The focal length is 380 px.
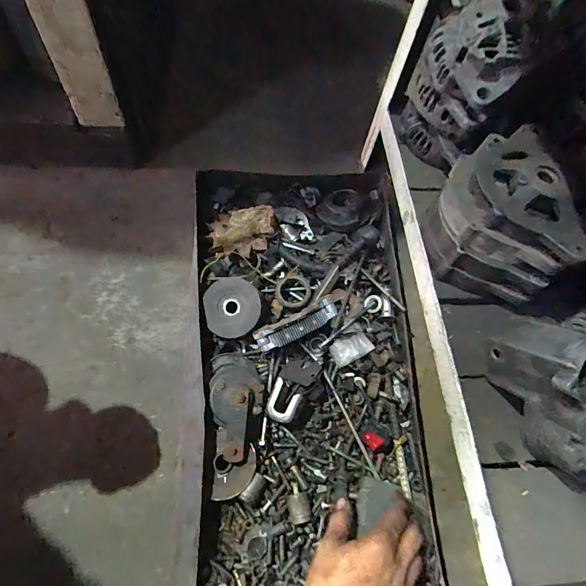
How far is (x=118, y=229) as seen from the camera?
628mm

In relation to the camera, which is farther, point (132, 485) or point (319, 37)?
point (319, 37)

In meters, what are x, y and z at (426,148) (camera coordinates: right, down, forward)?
(0.196, -0.212, 0.554)

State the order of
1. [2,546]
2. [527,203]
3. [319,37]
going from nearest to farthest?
[527,203] → [2,546] → [319,37]

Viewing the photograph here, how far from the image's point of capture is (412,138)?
0.57 meters

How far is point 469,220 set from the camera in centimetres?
41.3

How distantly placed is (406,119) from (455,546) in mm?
583

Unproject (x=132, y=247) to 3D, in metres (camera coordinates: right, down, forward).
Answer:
(-0.260, -0.074, 0.611)

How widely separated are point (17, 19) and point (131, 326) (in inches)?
19.67

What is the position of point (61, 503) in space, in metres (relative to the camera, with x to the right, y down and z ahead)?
(-0.266, 0.242, 0.434)

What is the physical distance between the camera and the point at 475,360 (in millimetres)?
414

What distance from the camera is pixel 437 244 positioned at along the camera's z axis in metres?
0.46

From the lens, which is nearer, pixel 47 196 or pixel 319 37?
pixel 47 196

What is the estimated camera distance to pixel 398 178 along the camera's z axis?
573mm

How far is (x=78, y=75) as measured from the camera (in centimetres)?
53.4

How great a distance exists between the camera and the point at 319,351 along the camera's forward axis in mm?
516

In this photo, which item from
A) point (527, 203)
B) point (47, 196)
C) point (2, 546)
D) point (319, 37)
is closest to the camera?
point (527, 203)

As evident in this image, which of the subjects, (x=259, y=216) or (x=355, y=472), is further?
(x=259, y=216)

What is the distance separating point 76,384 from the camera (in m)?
0.50

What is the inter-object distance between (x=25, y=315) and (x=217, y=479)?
0.36 meters

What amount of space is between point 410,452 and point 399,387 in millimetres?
80

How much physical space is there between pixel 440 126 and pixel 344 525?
0.52 m

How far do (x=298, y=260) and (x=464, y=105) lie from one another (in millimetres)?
296
